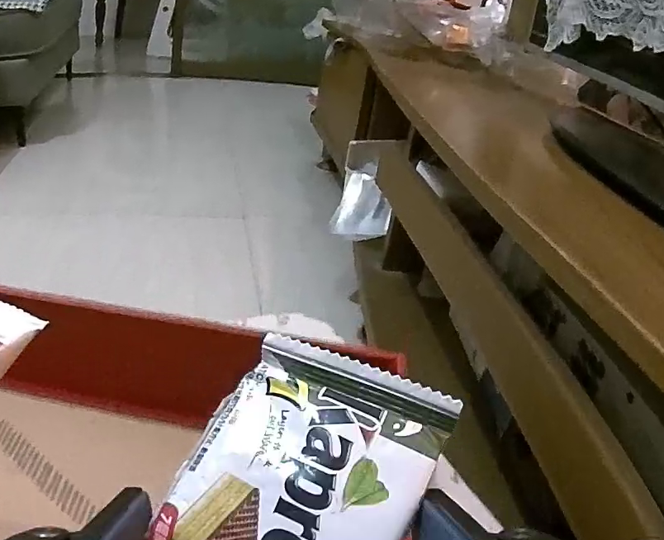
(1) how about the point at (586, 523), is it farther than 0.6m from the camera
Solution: no
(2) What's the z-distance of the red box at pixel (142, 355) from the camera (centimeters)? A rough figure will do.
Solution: approximately 33cm
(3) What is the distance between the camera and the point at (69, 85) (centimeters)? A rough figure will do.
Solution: approximately 219cm
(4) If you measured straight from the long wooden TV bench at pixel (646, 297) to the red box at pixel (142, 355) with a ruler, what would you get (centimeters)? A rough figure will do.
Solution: approximately 30cm
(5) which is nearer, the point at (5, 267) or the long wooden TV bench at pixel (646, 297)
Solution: the long wooden TV bench at pixel (646, 297)
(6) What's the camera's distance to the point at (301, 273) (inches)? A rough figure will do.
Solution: approximately 44in
